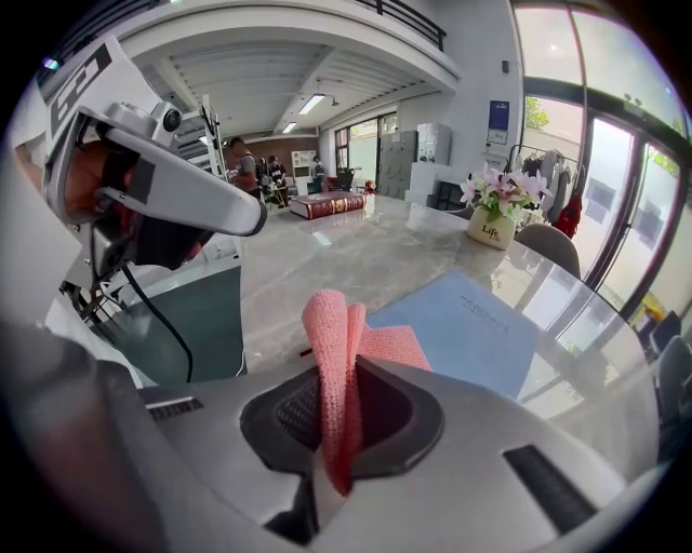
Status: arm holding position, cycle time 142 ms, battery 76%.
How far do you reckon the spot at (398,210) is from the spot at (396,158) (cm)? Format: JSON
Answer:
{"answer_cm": 304.2}
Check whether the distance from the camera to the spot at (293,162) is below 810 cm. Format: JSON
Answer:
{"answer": true}
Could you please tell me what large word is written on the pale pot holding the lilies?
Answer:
The word "Life"
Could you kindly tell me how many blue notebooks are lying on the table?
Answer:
There is one blue notebook on the table.
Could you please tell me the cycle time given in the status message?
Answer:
142 ms
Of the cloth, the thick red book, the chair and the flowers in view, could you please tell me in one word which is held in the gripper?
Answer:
Cloth
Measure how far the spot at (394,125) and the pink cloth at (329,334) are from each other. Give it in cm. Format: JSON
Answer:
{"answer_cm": 453.0}
